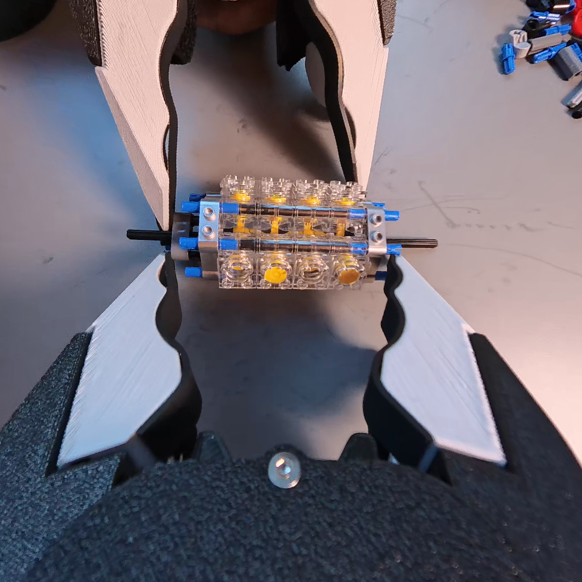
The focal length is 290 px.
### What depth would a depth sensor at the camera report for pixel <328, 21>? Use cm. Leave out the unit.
10.6

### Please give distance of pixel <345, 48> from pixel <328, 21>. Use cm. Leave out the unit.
1.1

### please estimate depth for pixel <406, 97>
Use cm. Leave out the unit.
16.6

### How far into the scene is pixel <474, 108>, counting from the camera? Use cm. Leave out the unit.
16.3

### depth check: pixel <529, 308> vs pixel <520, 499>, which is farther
pixel <529, 308>

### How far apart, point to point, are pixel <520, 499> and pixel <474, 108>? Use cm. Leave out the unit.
18.8

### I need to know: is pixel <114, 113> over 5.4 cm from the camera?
yes

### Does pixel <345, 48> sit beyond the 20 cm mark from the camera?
no

